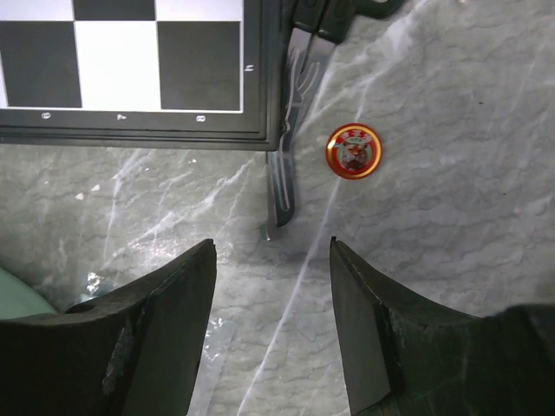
Q1. depth from camera for the surface at x=183, y=13
(in inches) Round it. Answer in JSON.
A1. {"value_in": 5}

Q2. depth from camera for the surface at x=314, y=144
(in inches) Round it. Answer in JSON.
A2. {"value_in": 6}

Q3. depth from camera for the surface at x=224, y=111
(in inches) Round it. Answer in JSON.
A3. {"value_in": 6}

Q4. depth from camera for the surface at x=297, y=104
(in inches) Round it. Answer in JSON.
A4. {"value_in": 6}

Q5. depth from camera for the surface at x=325, y=113
(in inches) Round it. Answer in JSON.
A5. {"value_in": 6}

Q6. depth from camera for the surface at x=49, y=57
(in inches) Round it. Answer in JSON.
A6. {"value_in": 6}

